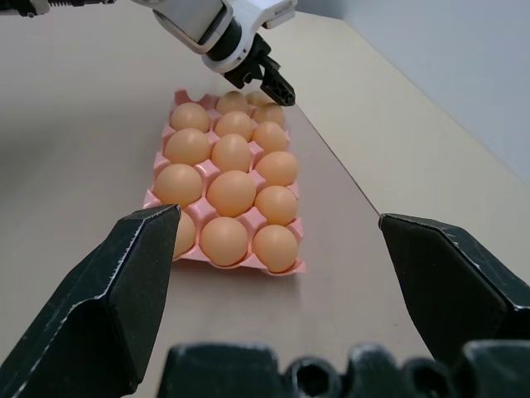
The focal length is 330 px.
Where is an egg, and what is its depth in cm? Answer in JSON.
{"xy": [224, 240], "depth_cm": 25.0}
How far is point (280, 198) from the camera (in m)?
0.294
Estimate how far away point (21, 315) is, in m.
0.212
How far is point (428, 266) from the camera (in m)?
0.077
